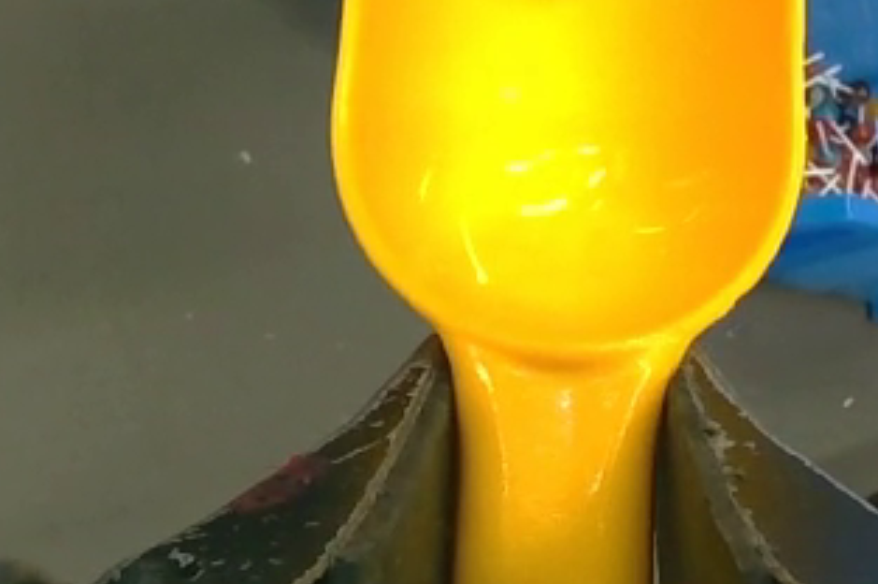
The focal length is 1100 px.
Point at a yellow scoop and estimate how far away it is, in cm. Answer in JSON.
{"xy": [568, 94], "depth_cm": 14.5}
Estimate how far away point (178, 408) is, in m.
0.348
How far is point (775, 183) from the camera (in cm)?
13.1
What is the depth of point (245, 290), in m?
0.373
